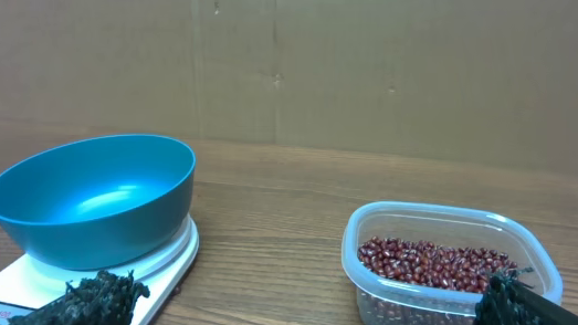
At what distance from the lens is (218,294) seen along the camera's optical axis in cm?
33.4

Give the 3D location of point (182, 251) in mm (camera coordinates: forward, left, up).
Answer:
(351, 101, -86)

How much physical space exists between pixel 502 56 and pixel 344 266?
0.437 metres

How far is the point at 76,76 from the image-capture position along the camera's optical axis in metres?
0.695

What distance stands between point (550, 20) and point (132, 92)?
2.274 ft

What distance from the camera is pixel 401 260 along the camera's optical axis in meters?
0.301

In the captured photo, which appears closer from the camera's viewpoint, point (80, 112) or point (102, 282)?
point (102, 282)

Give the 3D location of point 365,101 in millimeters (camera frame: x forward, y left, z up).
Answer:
(587, -127, 101)

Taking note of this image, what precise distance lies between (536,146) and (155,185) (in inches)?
22.38

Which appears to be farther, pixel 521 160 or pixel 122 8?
pixel 122 8

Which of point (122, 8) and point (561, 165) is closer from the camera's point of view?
point (561, 165)

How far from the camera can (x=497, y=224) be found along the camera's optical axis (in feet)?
1.026

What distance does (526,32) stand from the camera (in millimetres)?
494

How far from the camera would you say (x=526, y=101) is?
0.529m

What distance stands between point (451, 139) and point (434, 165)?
0.169ft

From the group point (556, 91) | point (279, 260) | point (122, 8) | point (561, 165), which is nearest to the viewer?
point (279, 260)

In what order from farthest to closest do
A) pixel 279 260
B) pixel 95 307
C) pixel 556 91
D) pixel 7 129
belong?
pixel 7 129
pixel 556 91
pixel 279 260
pixel 95 307

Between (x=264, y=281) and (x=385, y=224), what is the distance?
0.128 m

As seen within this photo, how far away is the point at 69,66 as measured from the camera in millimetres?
690

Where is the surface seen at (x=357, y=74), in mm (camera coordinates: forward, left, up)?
(573, -111, 142)

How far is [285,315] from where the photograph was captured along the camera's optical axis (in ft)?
1.022

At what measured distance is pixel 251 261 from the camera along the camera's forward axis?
1.226 feet

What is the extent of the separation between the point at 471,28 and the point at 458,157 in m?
0.206
